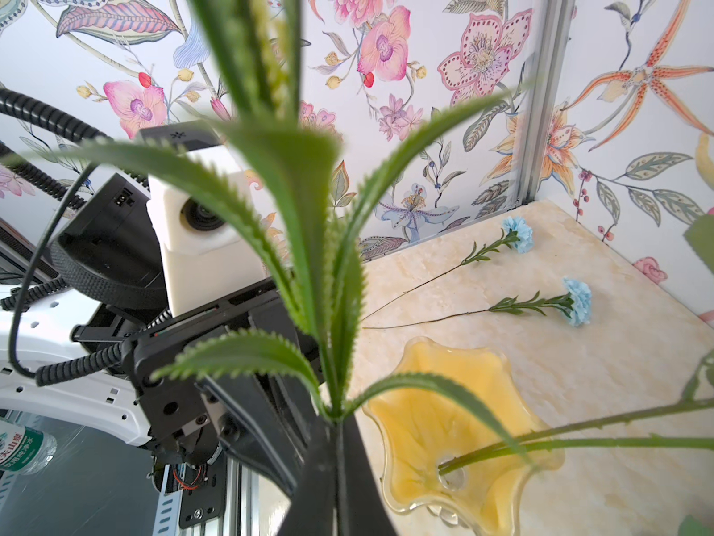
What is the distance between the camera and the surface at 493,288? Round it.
0.59 m
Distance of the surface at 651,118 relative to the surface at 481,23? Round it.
0.28 m
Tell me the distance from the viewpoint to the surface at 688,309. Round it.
0.49 m
